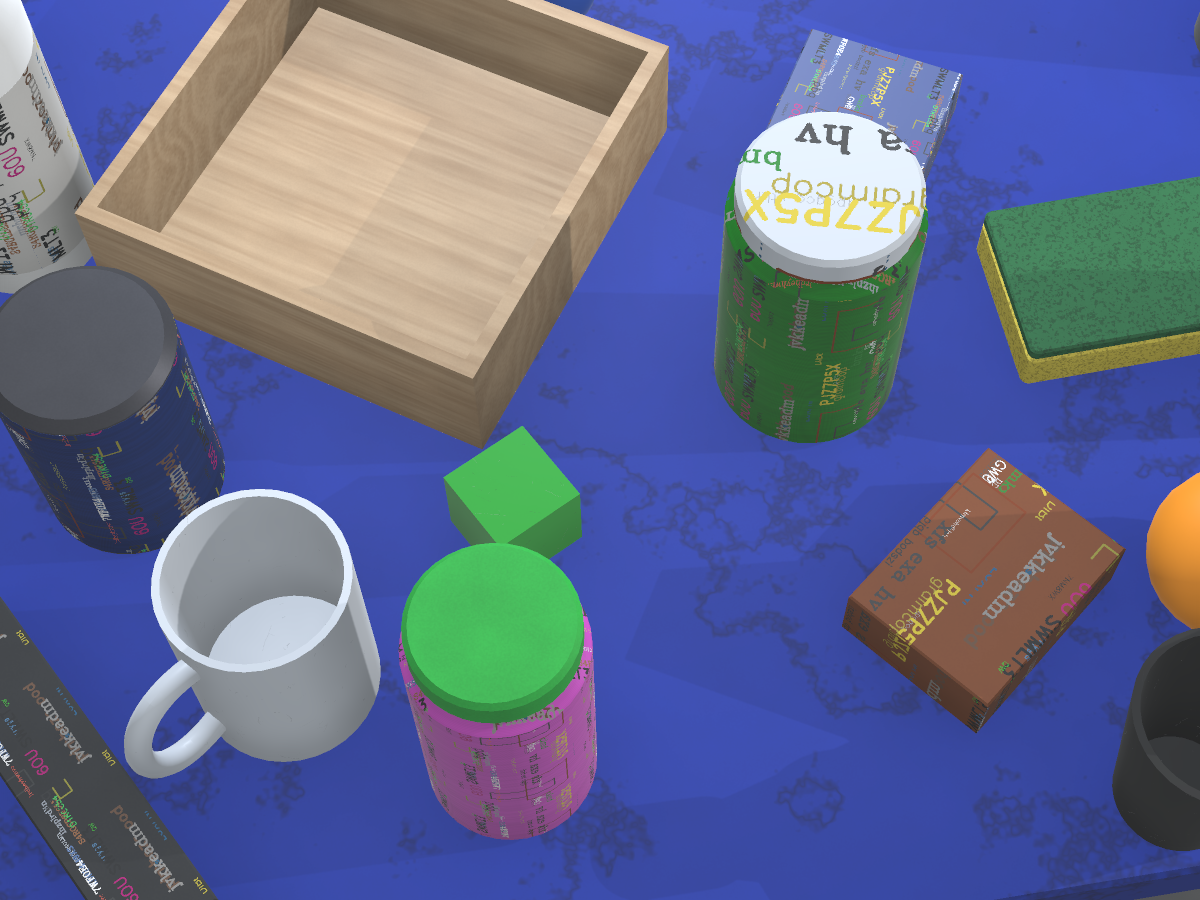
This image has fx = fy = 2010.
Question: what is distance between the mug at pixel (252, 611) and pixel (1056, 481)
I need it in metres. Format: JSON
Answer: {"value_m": 0.336}

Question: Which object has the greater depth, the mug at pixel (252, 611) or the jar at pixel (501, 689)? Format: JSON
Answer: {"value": "mug"}

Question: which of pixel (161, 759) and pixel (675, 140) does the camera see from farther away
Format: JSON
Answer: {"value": "pixel (675, 140)"}

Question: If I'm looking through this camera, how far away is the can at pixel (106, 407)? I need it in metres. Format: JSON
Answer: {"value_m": 0.736}

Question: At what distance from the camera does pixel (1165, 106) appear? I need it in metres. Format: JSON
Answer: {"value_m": 0.933}

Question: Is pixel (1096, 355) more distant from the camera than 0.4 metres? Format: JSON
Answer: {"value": true}

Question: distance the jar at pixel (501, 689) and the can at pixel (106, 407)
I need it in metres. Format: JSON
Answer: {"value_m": 0.194}

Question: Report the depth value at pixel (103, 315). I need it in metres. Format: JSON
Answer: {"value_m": 0.755}

